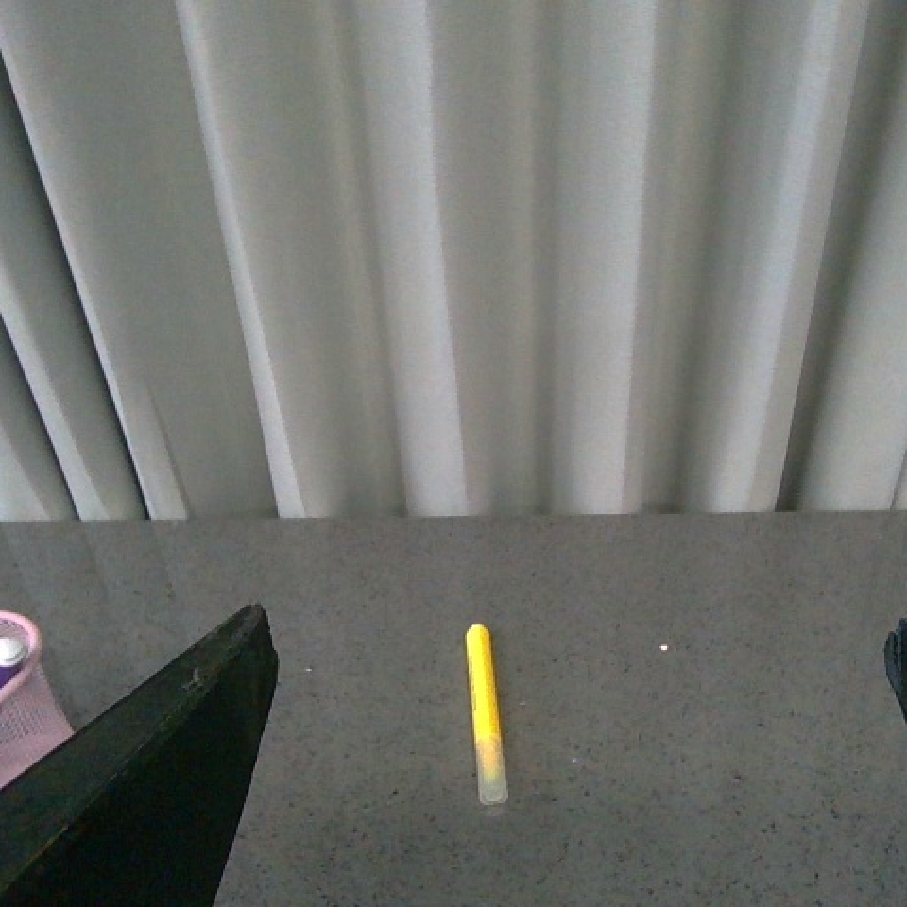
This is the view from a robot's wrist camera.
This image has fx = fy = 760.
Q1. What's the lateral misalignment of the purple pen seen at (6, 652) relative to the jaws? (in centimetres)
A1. 24.7 to the left

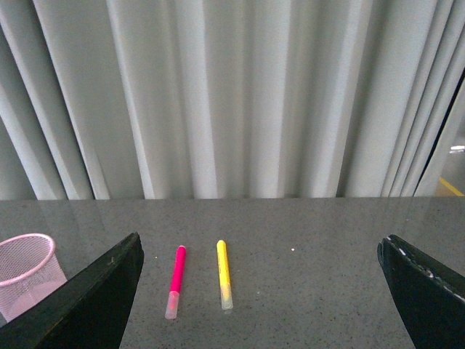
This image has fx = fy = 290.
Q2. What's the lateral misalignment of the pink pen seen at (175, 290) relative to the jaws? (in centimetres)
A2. 9.4 to the left

